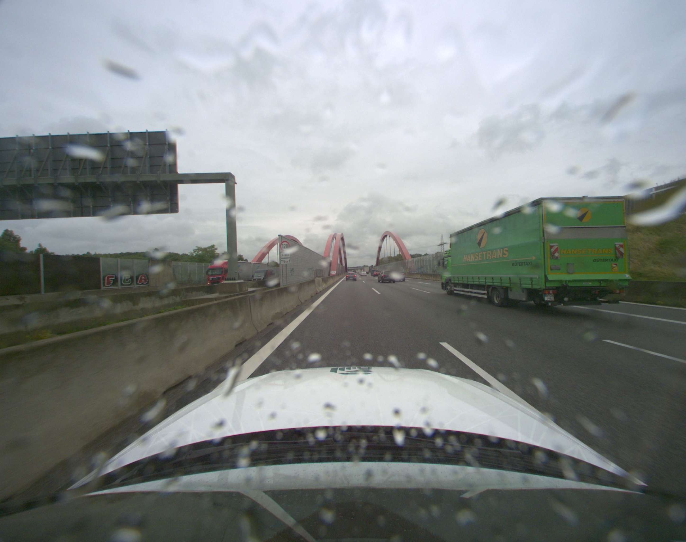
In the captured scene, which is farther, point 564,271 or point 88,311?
point 88,311

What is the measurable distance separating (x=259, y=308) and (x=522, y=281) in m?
8.83

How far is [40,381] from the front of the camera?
6.91ft

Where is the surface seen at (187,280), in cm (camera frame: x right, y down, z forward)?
(-2440, 163, 3899)

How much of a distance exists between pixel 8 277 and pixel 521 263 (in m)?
33.0

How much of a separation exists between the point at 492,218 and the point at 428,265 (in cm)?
3614

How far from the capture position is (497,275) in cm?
1062

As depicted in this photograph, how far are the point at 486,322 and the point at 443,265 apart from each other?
30.8 feet

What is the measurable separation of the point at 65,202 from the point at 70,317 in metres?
13.5

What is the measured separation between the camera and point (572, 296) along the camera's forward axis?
24.0 ft

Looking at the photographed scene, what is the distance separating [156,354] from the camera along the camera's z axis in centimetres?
334

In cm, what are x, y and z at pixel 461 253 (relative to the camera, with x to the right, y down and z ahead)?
(617, -88, 1397)

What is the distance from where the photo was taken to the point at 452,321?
7571 millimetres

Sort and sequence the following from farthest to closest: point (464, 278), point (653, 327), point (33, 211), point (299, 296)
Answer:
point (33, 211) → point (464, 278) → point (299, 296) → point (653, 327)

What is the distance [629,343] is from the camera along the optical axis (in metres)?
5.15

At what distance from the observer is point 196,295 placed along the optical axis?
13457mm

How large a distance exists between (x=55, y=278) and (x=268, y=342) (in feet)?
94.6

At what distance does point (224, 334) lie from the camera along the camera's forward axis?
5.10 metres

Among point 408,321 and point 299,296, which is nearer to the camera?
point 408,321

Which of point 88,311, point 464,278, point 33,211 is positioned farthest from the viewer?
point 33,211

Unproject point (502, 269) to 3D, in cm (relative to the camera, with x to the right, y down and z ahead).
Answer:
(617, -1, 1021)

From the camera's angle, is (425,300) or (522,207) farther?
(425,300)

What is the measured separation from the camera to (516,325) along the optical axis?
6952mm
